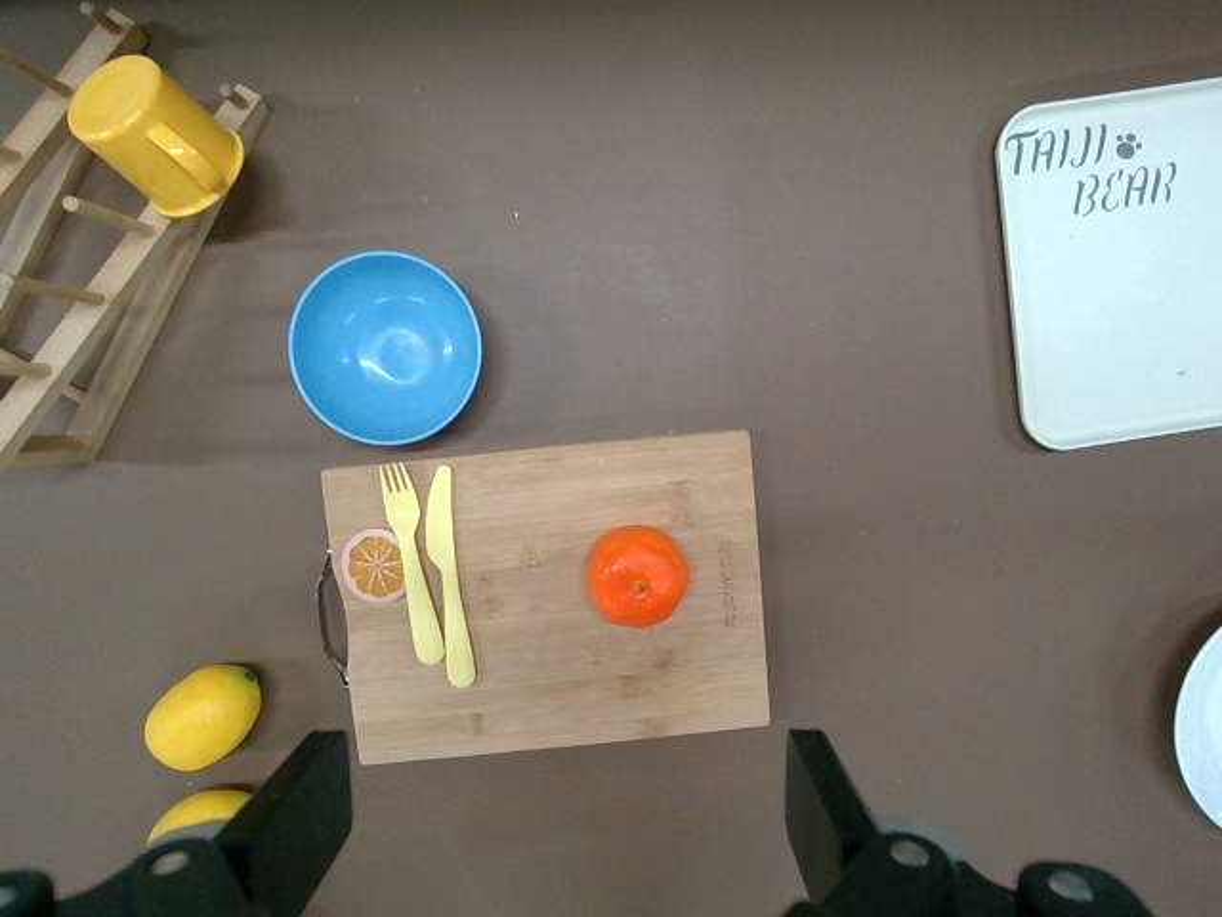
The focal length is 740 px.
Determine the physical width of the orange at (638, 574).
About 7.1 centimetres.
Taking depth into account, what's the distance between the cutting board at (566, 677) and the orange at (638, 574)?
About 12.4 centimetres.
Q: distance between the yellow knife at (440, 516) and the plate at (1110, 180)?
About 58.0 centimetres.
